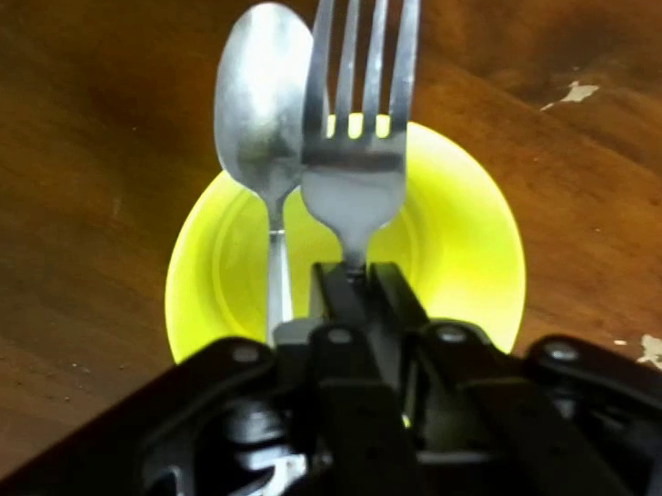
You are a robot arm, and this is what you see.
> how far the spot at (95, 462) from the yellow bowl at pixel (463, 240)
19.6 cm.
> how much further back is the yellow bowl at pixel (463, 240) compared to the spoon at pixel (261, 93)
8.4 cm.
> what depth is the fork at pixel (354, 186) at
17.7 cm.
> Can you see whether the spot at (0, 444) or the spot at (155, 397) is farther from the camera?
The spot at (0, 444).
